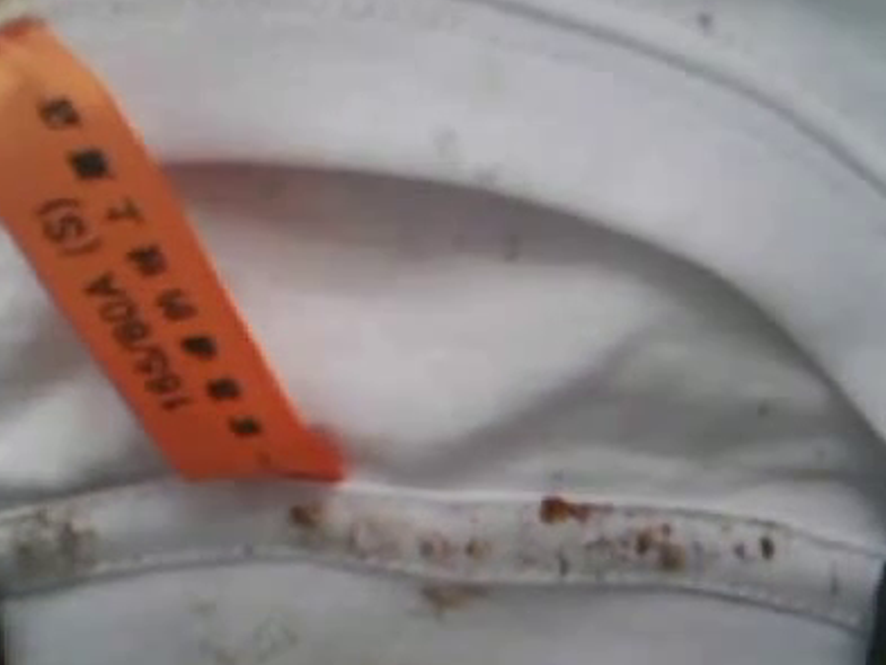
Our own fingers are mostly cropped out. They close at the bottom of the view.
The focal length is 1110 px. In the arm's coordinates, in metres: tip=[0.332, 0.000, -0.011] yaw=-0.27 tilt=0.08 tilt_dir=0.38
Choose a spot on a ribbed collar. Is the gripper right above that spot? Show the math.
Ribbed collar: at (456, 612)
Spot straight below the gripper: (441, 624)
Gap right in the image ≈ 0.001 m
Gap up in the image ≈ 0.002 m
Image right, in the arm's axes = (cos(yaw), sin(yaw)) = (cos(-0.27), sin(-0.27)) = (0.964, -0.267)
Image up, in the arm's axes = (-sin(yaw), cos(yaw)) = (0.267, 0.964)
Move = gap right × image right + gap up × image up = 0.001 × (0.964, -0.267) + 0.002 × (0.267, 0.964) = (0.001, 0.002) m
Target = tip + move = (0.332, 0.000) + (0.001, 0.002) = (0.333, 0.002) m
Distance to move = √(0.001² + 0.002²) = 0.002 m
Lined up (within 0.02 m)? 0.002 < 0.02, so yes
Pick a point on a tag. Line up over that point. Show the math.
Tag: at (129, 262)
Spot straight below the gripper: (441, 624)
Gap right in the image ≈ -0.029 m
Gap up in the image ≈ 0.044 m
Image right, in the arm's axes = (cos(yaw), sin(yaw)) = (cos(-0.27), sin(-0.27)) = (0.964, -0.267)
Image up, in the arm's axes = (-sin(yaw), cos(yaw)) = (0.267, 0.964)
Move = gap right × image right + gap up × image up = -0.029 × (0.964, -0.267) + 0.044 × (0.267, 0.964) = (-0.016, 0.050) m
Target = tip + move = (0.332, 0.000) + (-0.016, 0.050) = (0.316, 0.050) m
Distance to move = √((-0.016)² + 0.050²) = 0.052 m
Lined up before moving (within 0.02 m)? 0.052 ≥ 0.02, so no
